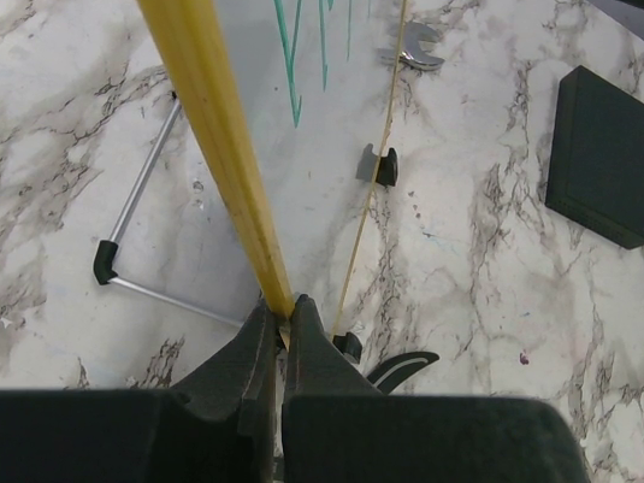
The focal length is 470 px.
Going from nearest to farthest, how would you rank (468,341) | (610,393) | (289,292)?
(289,292) → (468,341) → (610,393)

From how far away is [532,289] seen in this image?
39.2 cm

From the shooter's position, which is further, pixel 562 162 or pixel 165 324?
pixel 562 162

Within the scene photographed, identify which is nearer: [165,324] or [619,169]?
[165,324]

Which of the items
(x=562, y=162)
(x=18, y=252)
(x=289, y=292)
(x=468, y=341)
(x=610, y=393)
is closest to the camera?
(x=289, y=292)

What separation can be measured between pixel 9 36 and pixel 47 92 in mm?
47

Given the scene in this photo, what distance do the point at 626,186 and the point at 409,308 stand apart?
254 millimetres

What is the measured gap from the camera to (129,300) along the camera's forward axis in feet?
0.921

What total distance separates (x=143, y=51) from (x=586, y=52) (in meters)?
0.469

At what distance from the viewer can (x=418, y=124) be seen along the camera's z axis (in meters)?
0.407

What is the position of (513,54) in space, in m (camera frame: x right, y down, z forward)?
(0.194, -0.189, 0.484)

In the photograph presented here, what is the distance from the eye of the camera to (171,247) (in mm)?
300

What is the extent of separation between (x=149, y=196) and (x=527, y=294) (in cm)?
30.2

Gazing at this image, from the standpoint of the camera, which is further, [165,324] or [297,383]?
[165,324]

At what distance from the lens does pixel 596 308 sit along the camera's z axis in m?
0.410

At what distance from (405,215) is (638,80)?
381 mm

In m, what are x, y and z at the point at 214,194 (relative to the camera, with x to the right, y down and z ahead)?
(-0.074, -0.032, 0.323)

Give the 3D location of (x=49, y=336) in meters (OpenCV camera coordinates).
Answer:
(-0.154, 0.054, 0.260)

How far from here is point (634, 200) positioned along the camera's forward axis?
0.435 metres

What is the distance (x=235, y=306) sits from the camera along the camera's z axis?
30.2 cm

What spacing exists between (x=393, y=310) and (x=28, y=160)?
26.0 centimetres

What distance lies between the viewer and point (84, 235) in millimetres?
284

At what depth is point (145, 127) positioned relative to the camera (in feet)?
1.052
